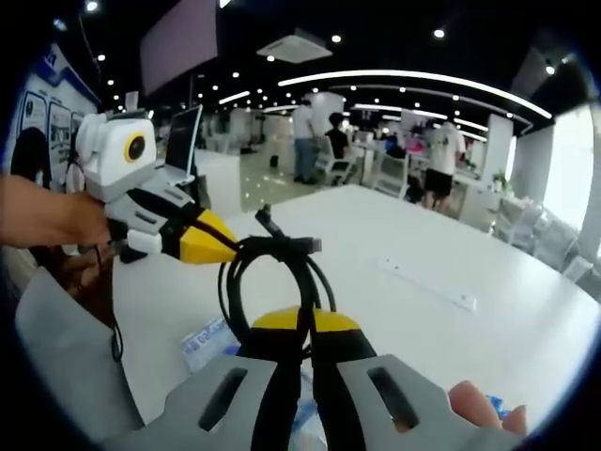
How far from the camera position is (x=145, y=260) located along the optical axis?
15.32 inches

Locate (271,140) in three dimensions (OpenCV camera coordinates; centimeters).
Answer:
(-88.7, -220.4, 504.0)

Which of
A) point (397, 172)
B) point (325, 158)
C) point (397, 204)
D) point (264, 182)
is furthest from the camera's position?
point (264, 182)

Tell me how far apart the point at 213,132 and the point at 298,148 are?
2.904 metres

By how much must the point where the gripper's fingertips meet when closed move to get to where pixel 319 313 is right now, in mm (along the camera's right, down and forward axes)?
(-3, -5, -26)

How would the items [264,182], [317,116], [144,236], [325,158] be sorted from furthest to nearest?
1. [264,182]
2. [317,116]
3. [325,158]
4. [144,236]

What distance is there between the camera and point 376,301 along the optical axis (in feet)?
1.165

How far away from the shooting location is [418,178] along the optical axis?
2175 millimetres

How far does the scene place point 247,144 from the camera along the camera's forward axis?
5135 millimetres

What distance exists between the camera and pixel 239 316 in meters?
0.157

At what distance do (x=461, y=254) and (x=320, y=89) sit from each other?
5600 millimetres

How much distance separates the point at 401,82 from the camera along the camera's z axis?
3.610 metres

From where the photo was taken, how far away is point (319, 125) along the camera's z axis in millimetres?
3262

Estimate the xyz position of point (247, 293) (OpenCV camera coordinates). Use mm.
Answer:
(-110, 138, 357)

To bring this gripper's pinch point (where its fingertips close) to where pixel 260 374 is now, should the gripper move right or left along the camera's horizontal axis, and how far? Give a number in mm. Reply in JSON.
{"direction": "left", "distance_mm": 25}

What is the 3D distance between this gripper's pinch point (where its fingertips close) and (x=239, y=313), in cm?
7.9

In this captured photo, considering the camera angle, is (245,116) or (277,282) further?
(245,116)

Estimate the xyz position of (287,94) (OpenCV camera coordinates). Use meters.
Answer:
(-0.469, -3.555, 4.740)

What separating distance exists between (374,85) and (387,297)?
5463 millimetres

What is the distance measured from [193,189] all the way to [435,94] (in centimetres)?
543.3

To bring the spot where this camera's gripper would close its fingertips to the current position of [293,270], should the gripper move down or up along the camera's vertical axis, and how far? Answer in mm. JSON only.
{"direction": "up", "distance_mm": 21}

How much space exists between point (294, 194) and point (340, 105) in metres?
2.933

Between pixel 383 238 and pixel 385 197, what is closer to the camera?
pixel 383 238

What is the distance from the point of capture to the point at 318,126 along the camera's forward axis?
3265mm

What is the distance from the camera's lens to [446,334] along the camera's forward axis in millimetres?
259

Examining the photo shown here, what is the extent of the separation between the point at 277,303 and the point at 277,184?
11.857 feet
